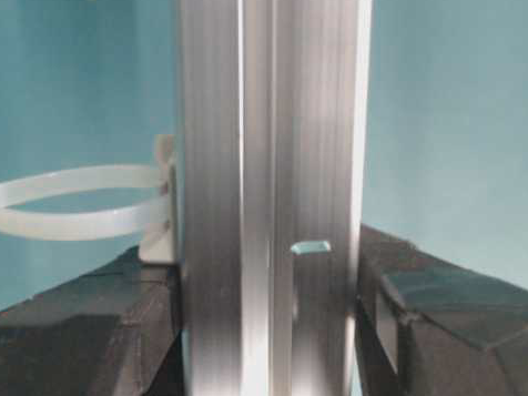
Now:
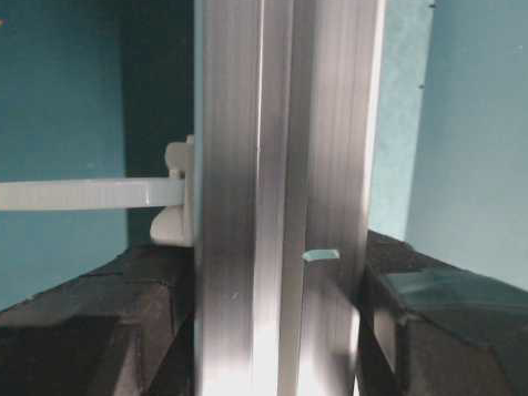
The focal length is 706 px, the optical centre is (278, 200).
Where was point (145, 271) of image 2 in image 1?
on the gripper
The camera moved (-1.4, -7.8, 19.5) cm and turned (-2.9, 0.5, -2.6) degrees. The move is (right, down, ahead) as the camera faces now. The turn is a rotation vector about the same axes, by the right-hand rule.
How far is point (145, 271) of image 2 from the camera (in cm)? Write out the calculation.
In image 1: it moves with the camera, so can't triangulate
Depth by eye ≈ 11.2 cm
